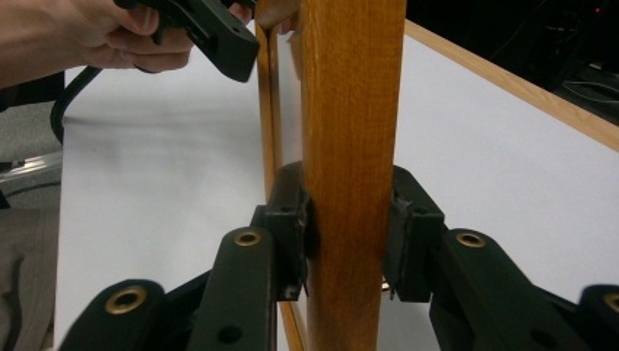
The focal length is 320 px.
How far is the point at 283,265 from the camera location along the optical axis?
0.076m

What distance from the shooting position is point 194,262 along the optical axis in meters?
0.229

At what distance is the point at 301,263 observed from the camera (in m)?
0.076

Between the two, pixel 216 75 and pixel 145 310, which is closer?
pixel 145 310

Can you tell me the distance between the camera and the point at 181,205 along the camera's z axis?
26.7 centimetres

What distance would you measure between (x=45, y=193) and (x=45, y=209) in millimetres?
1012

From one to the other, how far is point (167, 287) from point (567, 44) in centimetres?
173.9

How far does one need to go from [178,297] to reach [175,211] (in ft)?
0.707

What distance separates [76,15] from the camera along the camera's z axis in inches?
8.98

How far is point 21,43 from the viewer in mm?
249

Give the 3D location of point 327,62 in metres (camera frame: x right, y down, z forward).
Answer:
(0.004, -0.025, 0.069)

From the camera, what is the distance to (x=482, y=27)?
1341mm

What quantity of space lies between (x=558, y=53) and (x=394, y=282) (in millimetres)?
1745

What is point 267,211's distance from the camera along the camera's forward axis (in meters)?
0.075

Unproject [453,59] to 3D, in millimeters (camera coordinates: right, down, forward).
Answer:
(228, -183, 500)

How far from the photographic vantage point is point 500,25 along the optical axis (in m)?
1.302

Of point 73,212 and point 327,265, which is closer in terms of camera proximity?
point 327,265

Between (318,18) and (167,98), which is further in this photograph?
(167,98)

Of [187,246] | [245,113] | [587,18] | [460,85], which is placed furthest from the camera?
[587,18]

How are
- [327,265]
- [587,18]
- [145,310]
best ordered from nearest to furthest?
[145,310] → [327,265] → [587,18]

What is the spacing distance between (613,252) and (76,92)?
0.528 meters

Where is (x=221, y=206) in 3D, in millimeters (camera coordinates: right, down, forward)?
(-74, 27, 267)

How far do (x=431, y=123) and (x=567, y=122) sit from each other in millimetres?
187
